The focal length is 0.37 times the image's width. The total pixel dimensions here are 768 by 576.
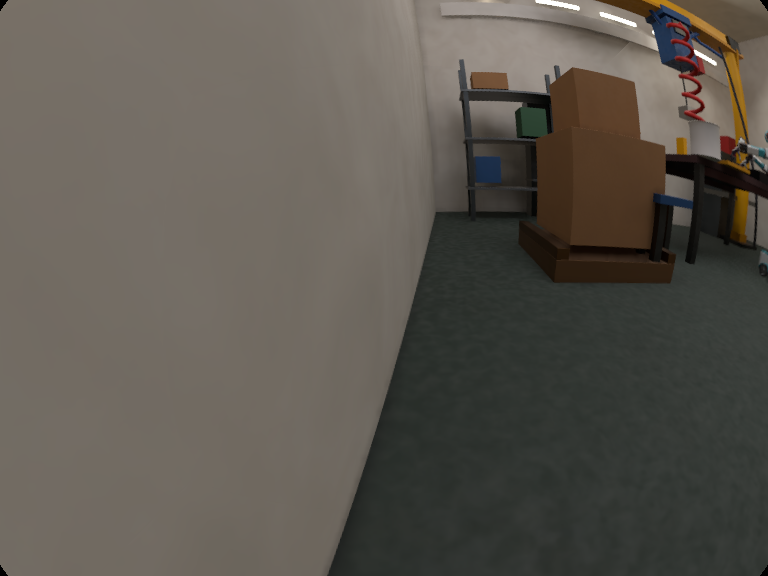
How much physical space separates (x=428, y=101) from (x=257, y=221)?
3.972 m

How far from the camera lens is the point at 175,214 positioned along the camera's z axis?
0.134m

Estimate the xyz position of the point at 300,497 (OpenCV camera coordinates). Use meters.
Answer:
(-0.095, 0.239, 0.255)

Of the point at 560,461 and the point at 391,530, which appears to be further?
the point at 560,461

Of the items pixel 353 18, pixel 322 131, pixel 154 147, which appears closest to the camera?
pixel 154 147

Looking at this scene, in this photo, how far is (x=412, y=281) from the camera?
120.6cm

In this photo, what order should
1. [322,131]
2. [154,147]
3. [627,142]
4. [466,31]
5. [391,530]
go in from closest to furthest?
[154,147] → [322,131] → [391,530] → [627,142] → [466,31]

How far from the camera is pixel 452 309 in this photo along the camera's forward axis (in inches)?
43.87

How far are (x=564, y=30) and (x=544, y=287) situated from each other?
13.995ft

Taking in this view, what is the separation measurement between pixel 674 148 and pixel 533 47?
281.3 cm

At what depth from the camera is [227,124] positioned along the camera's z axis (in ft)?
0.542

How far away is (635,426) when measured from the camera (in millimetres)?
434

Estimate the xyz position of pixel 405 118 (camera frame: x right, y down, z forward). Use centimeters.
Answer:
(9.3, -73.4, 108.5)

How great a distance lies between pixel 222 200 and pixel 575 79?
1.703 metres

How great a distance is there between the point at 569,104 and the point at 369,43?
127.7cm

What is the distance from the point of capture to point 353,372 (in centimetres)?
45.4

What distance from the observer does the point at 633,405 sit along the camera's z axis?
1.614ft

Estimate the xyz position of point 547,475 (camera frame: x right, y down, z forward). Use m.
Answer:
(0.320, 0.367, 0.409)

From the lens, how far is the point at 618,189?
105.2 cm

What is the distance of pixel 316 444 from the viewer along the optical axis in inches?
12.17

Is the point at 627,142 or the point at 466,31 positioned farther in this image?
the point at 466,31

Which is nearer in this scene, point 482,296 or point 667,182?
point 482,296

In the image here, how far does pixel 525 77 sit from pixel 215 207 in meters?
4.359
